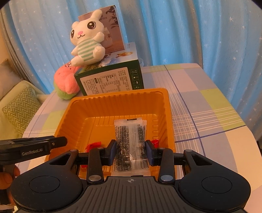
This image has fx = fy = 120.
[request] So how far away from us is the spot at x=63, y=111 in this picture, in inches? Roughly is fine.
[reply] 17 inches
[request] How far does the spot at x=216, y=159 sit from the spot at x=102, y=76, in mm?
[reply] 369 millimetres
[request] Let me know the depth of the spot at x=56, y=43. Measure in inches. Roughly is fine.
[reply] 26 inches
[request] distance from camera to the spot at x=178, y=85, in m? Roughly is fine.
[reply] 0.40 metres
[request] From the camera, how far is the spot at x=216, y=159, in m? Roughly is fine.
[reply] 0.20 metres
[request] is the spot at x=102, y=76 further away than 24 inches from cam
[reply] no
